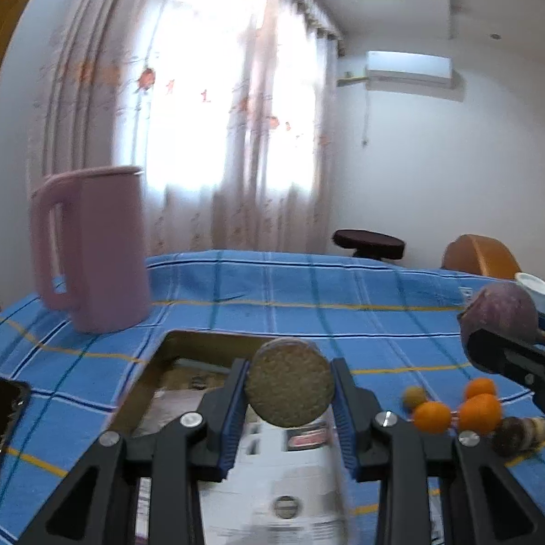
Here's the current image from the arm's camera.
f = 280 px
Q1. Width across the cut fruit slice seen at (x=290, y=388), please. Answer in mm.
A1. Approximately 33 mm.

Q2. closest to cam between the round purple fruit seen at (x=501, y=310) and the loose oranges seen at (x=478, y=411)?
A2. The round purple fruit, I think.

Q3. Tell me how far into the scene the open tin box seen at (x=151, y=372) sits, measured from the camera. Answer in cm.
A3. 21.5 cm.

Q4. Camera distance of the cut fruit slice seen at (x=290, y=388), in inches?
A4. Its depth is about 3.9 in.

